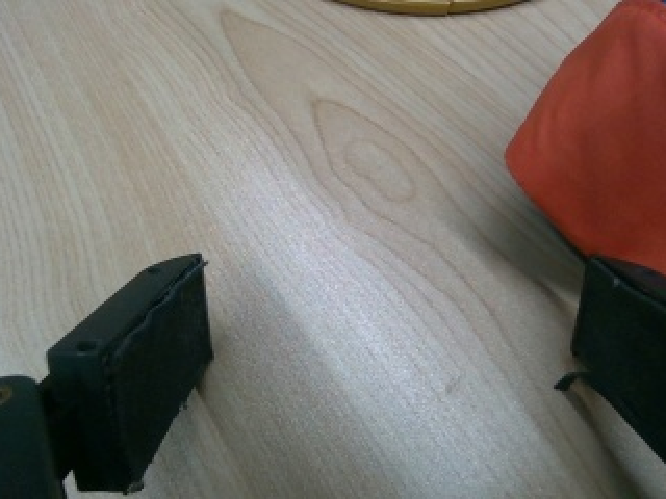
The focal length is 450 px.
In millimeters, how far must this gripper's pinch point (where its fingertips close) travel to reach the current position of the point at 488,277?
24

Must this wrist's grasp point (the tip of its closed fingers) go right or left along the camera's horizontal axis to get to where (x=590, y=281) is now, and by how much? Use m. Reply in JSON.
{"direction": "right", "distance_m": 0.034}

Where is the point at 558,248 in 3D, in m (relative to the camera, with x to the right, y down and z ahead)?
(0.056, 0.000, 0.110)

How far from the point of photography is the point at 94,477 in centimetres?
6.3

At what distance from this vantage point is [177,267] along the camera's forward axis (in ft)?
0.271

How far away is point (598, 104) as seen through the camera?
8.2cm

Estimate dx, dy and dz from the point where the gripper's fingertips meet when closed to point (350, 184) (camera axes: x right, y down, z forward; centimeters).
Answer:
(-0.9, -2.4, 1.0)

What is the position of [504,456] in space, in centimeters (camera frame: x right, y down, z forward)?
(3.4, 4.1, 8.8)

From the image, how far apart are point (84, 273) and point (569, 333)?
115mm

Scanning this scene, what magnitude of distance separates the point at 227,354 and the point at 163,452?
0.022 m

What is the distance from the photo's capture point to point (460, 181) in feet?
0.395

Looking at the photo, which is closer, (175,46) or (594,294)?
(594,294)

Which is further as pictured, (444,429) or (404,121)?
(404,121)

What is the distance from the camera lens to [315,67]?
0.144 metres

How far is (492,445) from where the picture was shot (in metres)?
0.089

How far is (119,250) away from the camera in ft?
0.376

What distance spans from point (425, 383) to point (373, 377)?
1.1 centimetres

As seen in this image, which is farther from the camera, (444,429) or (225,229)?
(225,229)

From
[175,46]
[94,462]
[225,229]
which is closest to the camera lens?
[94,462]

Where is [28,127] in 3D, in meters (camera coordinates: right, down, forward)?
(-0.090, -0.036, 0.136)

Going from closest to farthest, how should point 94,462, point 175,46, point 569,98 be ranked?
point 94,462, point 569,98, point 175,46

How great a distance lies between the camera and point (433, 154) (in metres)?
0.125

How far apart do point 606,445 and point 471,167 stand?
0.073 metres

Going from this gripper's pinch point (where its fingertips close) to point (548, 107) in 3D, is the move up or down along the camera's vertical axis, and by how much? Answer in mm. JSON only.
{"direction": "up", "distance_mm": 35}

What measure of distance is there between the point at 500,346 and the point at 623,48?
2.47 inches

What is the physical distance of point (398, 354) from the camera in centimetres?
9.9
